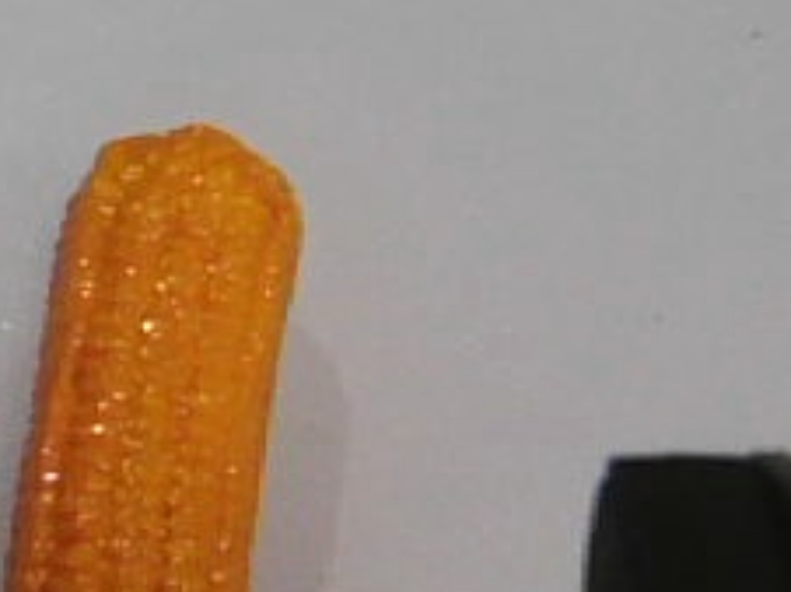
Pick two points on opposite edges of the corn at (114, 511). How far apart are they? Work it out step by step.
Physical span: about 3.9 cm
Opposite edges: (22, 498), (254, 532)
Span in pixels = sqrt((254 - 22)^2 + (532 - 498)^2) = 234 px
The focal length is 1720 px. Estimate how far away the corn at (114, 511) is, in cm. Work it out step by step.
Depth = focal length * physical span / span in pixels = 1720 * 3.9 / 234 = 28.7 cm
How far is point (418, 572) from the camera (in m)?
0.319
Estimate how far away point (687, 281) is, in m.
0.359
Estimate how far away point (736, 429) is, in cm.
34.0
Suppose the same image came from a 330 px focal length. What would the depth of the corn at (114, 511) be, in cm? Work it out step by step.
Depth = focal length * physical span / span in pixels = 330 * 3.9 / 234 = 5.5 cm
